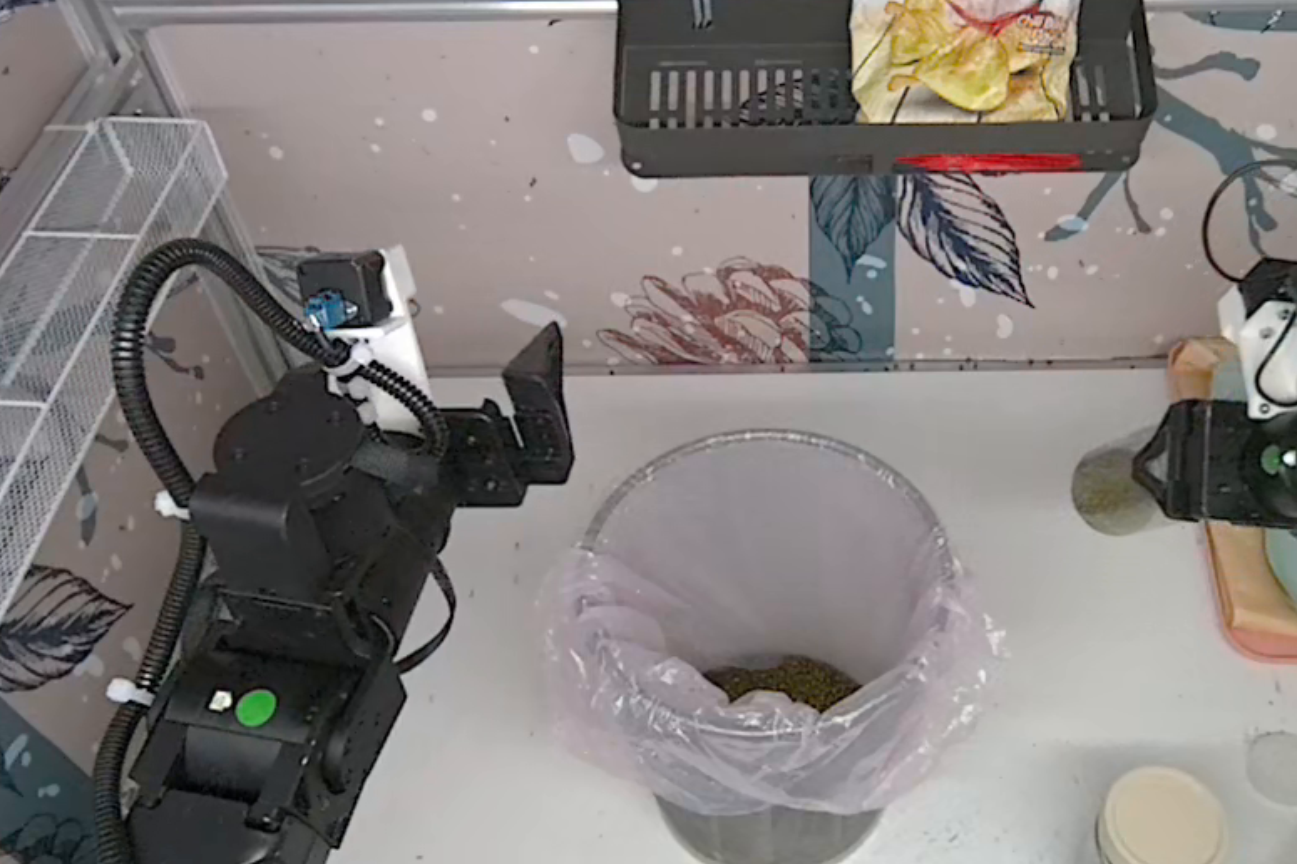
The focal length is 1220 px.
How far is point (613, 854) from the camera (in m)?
0.916
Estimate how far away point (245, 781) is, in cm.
46.3
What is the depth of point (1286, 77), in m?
1.059
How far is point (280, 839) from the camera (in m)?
0.455
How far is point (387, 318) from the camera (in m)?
0.561
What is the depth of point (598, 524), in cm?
78.3
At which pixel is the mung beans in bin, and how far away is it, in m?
(800, 678), 0.997 m
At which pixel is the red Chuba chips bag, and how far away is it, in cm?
(963, 4), 89.0 cm
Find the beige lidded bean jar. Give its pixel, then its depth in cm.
(1162, 833), 77.1 cm
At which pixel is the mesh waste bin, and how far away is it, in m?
(784, 841), 0.850 m
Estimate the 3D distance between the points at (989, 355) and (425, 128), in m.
0.596
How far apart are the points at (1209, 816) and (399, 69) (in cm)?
87.4
